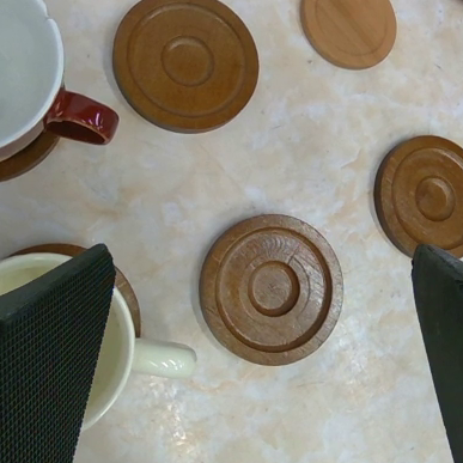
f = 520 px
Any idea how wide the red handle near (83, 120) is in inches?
1.4

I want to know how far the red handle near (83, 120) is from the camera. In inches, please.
11.2

